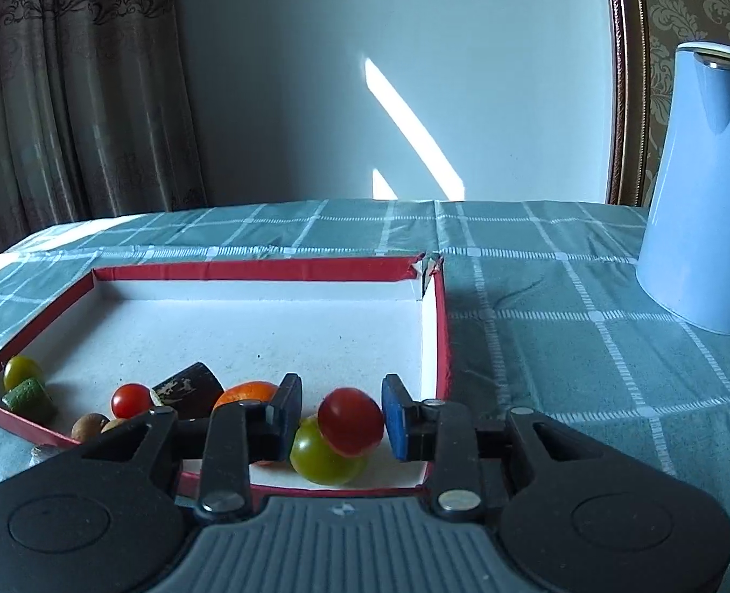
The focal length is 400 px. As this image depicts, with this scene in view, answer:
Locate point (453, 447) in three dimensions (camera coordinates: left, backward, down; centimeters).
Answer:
(-1.8, -7.5, 3.0)

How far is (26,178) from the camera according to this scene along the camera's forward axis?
0.666 meters

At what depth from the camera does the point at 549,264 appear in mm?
350

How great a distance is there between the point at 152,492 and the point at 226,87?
1257 mm

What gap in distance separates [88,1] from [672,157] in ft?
4.003

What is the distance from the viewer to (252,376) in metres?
0.242

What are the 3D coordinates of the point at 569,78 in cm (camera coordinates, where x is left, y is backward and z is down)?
(-45.8, -71.1, -47.4)

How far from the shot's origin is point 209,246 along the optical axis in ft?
1.428

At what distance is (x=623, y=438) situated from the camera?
0.573ft

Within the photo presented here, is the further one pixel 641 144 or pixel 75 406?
pixel 641 144

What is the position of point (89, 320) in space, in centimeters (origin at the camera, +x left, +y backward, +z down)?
(25.2, -30.7, 2.3)

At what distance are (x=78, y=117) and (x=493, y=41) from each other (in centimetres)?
104.2

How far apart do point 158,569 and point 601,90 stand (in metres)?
0.978

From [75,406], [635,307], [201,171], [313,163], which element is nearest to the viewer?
[75,406]

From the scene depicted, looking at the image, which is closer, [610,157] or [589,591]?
[589,591]

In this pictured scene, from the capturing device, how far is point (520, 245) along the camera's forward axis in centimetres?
39.1

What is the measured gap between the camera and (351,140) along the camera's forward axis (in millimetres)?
1014

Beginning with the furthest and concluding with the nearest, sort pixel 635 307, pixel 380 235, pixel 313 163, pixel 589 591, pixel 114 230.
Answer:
1. pixel 313 163
2. pixel 114 230
3. pixel 380 235
4. pixel 635 307
5. pixel 589 591

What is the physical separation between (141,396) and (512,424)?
0.650ft

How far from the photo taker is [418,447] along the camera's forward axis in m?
0.092

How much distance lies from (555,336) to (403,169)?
2.695 ft

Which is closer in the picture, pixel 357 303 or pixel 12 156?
pixel 357 303

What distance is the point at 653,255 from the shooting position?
294mm
